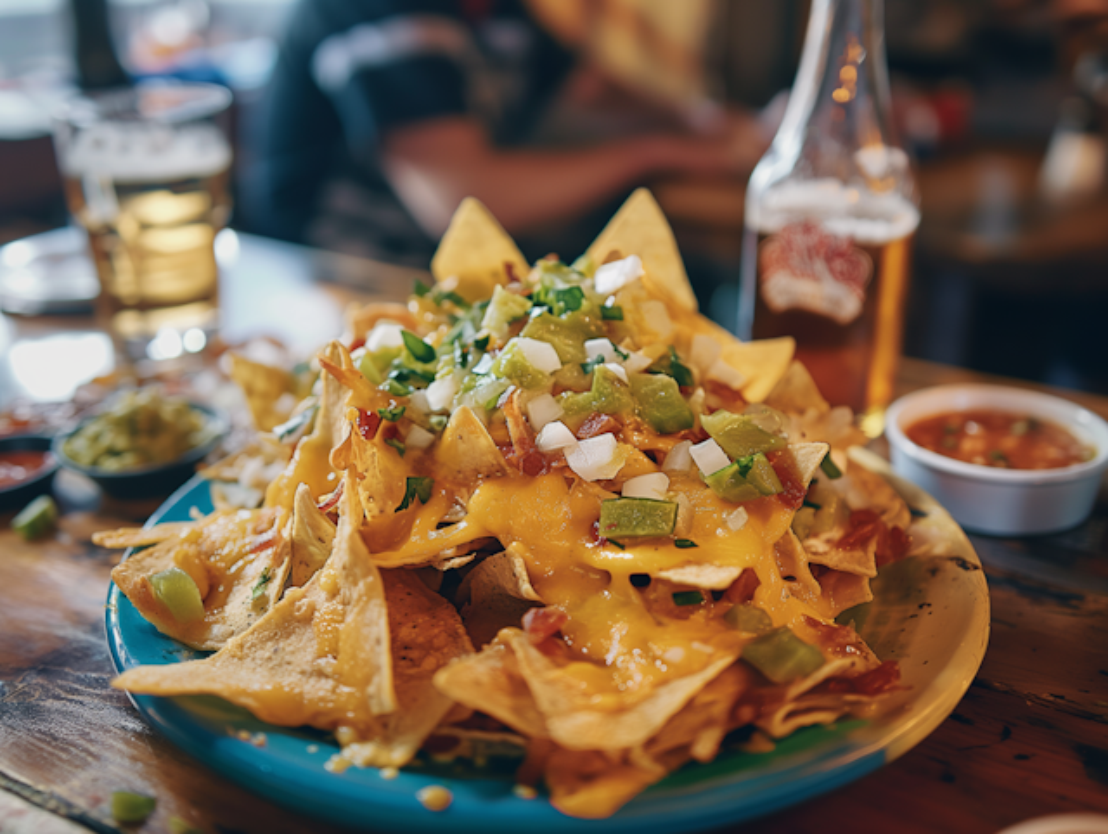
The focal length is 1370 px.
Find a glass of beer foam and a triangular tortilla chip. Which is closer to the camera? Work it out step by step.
Glass of beer foam: pixel (151, 208), depth ≈ 67.1 cm
Triangular tortilla chip: pixel (303, 651), depth ≈ 40.2 cm
Compare the depths: 40.2 < 67.1
Closer to the camera: triangular tortilla chip
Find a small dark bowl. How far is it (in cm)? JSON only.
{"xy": [148, 473], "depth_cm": 54.3}
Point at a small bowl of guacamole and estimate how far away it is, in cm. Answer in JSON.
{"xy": [141, 443], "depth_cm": 55.9}
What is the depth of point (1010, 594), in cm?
48.6
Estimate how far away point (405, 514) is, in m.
0.43
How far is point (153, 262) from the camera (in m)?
0.69
